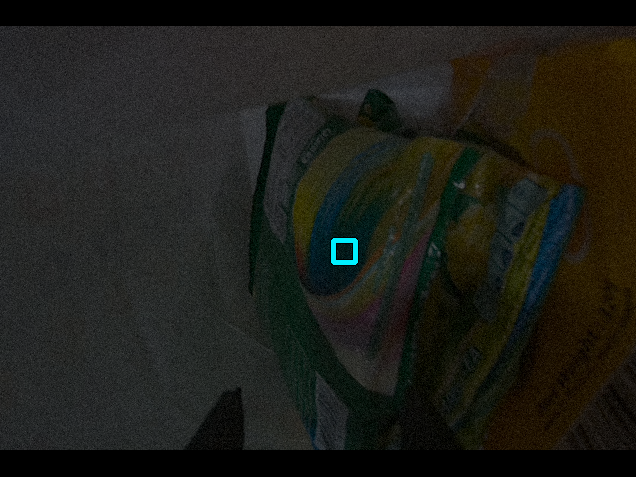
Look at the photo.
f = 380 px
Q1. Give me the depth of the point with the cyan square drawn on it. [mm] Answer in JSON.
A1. {"result_mm": 119}

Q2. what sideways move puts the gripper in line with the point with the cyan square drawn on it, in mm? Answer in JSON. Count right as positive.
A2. {"right_mm": 9}

